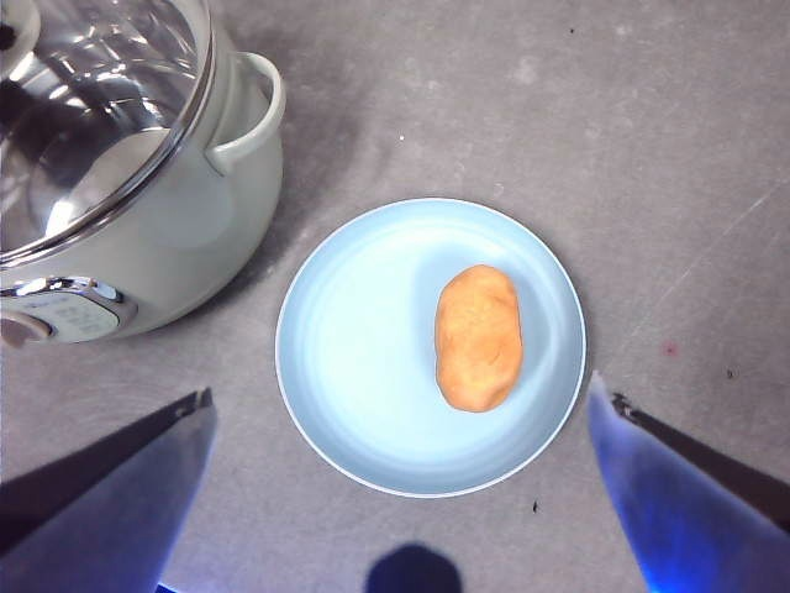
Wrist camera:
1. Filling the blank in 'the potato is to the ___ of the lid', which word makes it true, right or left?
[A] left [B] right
[B]
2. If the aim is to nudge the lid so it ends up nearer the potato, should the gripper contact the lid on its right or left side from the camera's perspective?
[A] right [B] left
[B]
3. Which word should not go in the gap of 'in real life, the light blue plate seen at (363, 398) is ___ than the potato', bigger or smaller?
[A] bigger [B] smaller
[B]
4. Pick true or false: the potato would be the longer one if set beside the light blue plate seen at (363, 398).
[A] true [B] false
[B]
